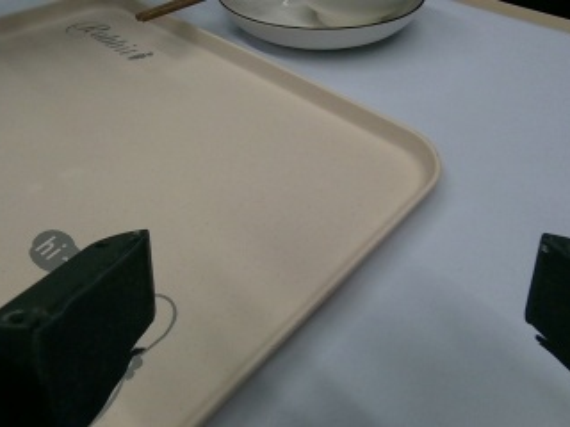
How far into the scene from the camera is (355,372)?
147 mm

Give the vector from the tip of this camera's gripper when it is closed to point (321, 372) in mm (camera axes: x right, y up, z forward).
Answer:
(1, -53, 36)

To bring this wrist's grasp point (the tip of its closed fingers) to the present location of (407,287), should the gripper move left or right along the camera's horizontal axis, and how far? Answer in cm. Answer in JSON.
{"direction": "right", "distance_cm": 4.1}

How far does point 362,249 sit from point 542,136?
157 mm

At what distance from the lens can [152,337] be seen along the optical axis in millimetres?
158

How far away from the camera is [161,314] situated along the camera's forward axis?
16.5 cm

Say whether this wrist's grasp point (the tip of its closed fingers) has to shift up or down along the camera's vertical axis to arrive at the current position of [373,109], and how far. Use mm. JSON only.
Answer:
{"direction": "up", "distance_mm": 73}

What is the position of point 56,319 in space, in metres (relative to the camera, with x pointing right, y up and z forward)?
(-0.035, -0.016, 0.060)

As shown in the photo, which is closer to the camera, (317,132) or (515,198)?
(515,198)

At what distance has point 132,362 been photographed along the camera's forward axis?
0.151 m

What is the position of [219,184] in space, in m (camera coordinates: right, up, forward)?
(-0.035, 0.016, 0.214)

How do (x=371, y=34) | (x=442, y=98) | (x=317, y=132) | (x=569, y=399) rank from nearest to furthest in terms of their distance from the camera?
(x=569, y=399), (x=317, y=132), (x=442, y=98), (x=371, y=34)

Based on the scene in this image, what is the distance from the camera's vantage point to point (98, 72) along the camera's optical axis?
29.7 cm

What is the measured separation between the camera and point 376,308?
0.164 m

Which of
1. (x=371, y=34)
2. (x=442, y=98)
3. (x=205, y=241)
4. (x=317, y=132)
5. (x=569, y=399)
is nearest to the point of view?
(x=569, y=399)

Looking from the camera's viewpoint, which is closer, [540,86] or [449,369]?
[449,369]

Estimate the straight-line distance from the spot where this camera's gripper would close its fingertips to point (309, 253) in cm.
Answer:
7.1

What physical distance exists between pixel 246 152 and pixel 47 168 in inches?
4.54

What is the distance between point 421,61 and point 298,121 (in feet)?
0.413

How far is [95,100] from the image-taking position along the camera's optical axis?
27.2 cm

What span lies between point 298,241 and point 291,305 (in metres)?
0.034

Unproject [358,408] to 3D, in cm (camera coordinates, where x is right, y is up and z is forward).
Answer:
(2.7, -7.1, 13.8)

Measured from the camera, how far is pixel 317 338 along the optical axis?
0.156 meters

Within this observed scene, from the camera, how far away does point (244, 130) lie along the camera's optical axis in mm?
244

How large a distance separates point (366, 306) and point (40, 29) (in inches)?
14.67

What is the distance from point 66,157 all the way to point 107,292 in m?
0.194

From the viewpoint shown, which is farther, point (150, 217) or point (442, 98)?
point (442, 98)
